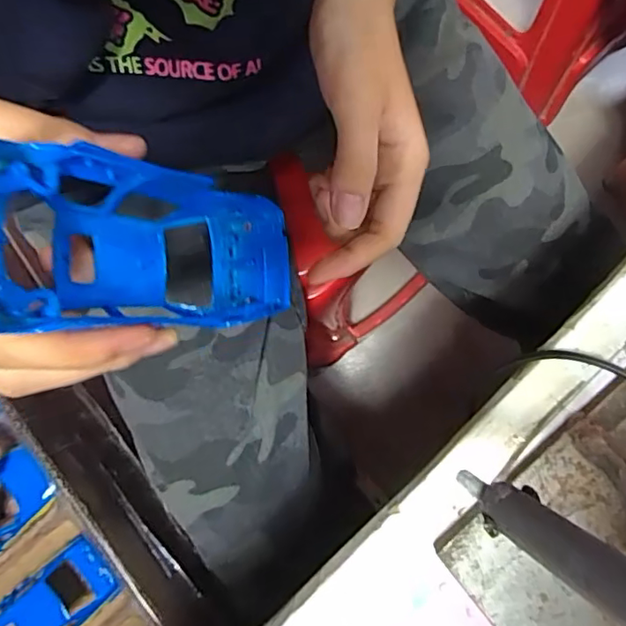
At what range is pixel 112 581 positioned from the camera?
1.414ft

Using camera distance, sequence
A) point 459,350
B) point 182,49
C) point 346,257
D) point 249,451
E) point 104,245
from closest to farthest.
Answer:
point 104,245, point 346,257, point 182,49, point 249,451, point 459,350

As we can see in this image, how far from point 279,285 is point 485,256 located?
263 millimetres

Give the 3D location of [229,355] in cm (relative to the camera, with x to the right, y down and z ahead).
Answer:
(-5.8, 2.8, 43.0)

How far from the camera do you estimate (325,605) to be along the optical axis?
0.740ft

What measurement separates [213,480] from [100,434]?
0.461 ft

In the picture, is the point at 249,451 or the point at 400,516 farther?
the point at 249,451

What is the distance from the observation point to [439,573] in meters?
0.22

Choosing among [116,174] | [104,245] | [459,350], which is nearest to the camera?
[116,174]

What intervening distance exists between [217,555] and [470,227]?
12.44 inches

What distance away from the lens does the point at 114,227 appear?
214 millimetres

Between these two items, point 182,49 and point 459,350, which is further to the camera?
point 459,350

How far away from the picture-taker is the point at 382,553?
0.740ft

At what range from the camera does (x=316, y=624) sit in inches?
8.87

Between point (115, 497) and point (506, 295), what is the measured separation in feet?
1.15

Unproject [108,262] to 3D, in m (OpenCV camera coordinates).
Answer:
(-0.072, -0.020, 0.212)

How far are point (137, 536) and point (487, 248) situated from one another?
0.35 meters

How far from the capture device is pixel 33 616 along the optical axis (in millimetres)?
426

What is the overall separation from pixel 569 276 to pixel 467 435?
27.0 centimetres

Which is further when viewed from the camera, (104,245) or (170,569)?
(170,569)

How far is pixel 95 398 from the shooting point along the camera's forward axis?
1.742 ft

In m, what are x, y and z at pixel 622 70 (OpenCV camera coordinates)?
(0.598, -0.468, 0.959)

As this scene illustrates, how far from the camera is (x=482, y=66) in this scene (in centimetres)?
42.3
